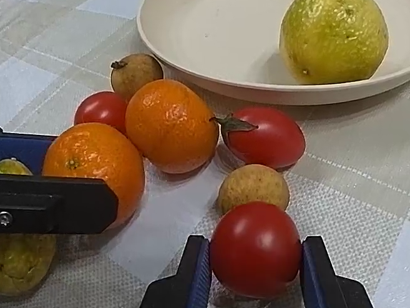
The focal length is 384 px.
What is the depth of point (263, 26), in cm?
24.2
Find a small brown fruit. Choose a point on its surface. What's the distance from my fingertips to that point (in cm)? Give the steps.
Where the fingertips would meet: at (256, 262), depth ≈ 12.9 cm
Small brown fruit: at (253, 188), depth ≈ 13.6 cm
Ahead = object depth - fingertip depth = 13.6 - 12.9 = 0.7 cm
Right of the fingertips ≈ -0.1 cm
Down from the fingertips ≈ -2.5 cm
Total distance = √(ahead² + right² + down²) = √(0.7² + (-0.1)² + (-2.5)²) = 2.6 cm
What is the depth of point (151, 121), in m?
0.14
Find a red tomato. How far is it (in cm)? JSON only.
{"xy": [257, 250], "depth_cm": 10.9}
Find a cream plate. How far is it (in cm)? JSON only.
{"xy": [186, 49], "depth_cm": 23.5}
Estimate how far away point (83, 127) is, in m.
0.14
